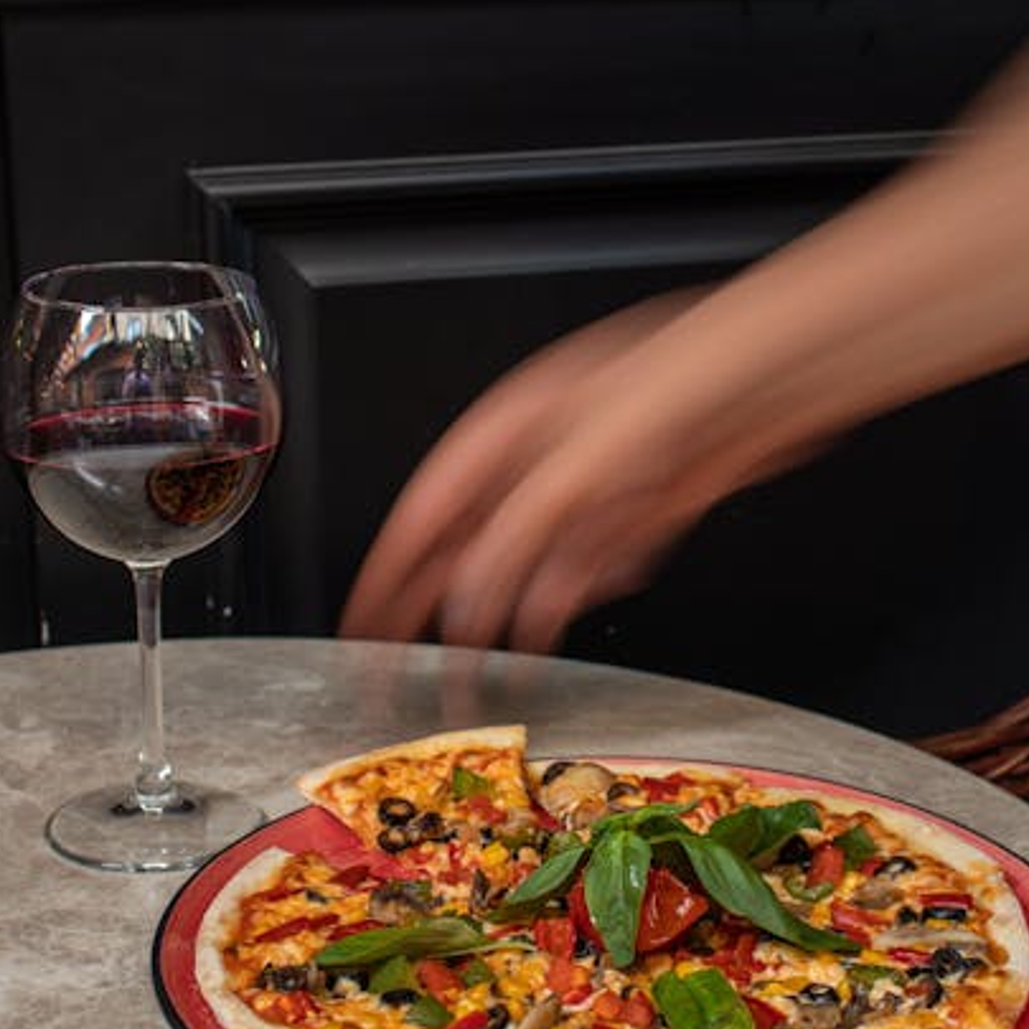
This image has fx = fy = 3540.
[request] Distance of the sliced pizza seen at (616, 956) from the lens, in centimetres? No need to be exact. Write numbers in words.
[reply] one hundred twenty-two centimetres
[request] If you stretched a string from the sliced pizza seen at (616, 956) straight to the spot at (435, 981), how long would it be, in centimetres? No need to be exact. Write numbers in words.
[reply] seven centimetres
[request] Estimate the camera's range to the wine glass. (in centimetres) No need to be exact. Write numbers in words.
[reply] one hundred thirty-five centimetres
